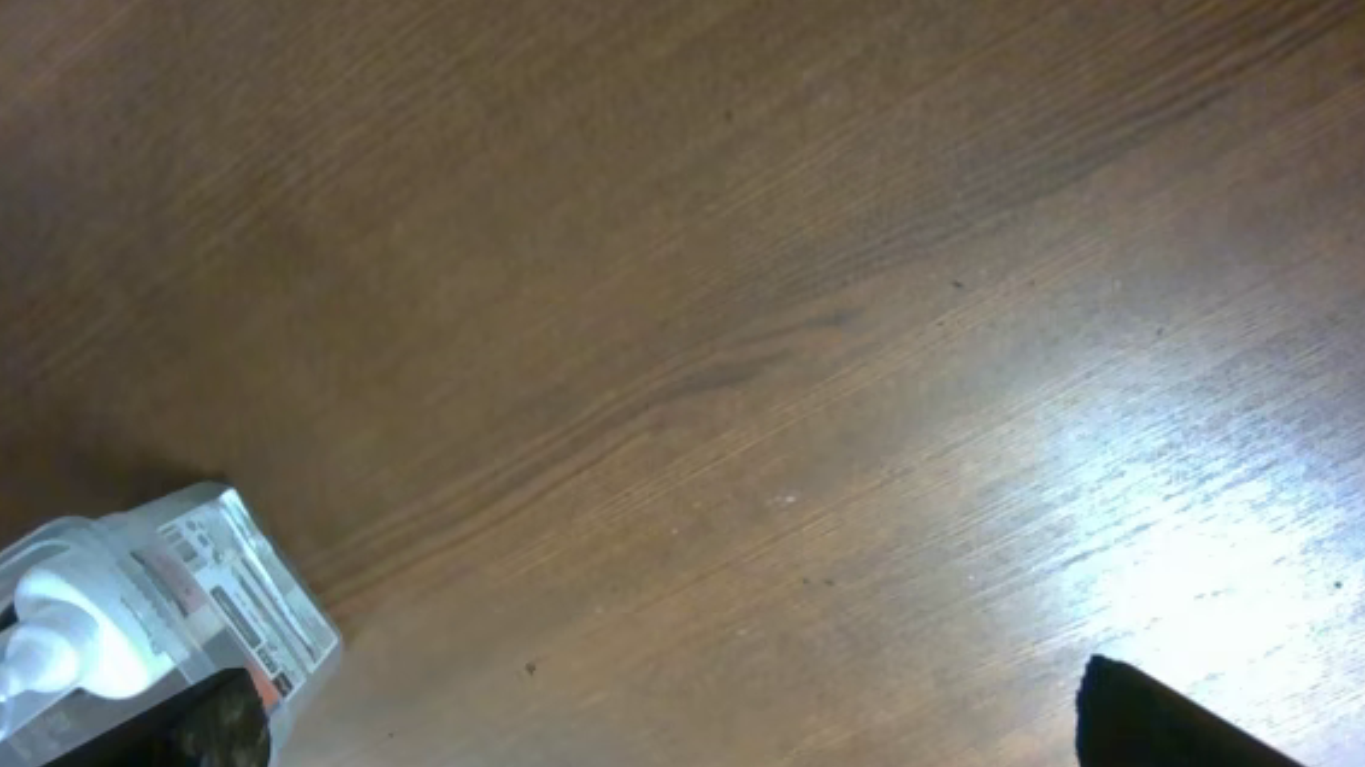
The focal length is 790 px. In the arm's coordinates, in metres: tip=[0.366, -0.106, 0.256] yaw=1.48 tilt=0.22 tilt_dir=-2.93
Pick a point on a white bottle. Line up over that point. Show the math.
White bottle: pixel (78, 645)
Going straight down, the gripper lands at: (685, 379)
Gap right in the picture ≈ -0.219 m
Gap up in the picture ≈ -0.085 m
Picture right, in the arm's axes = (cos(yaw), sin(yaw)) = (cos(1.48), sin(1.48)) = (0.091, 0.996)
Picture up, in the arm's axes = (-sin(yaw), cos(yaw)) = (-0.996, 0.091)
Move = gap right × picture right + gap up × picture up = -0.219 × (0.091, 0.996) + (-0.085) × (-0.996, 0.091) = (0.065, -0.226) m
Goal = tip + move = (0.366, -0.106) + (0.065, -0.226) = (0.431, -0.332) m
Distance to move = √(0.065² + (-0.226)²) = 0.235 m
Lined up to begin with (within 0.02 m)? 0.235 ≥ 0.02, so no
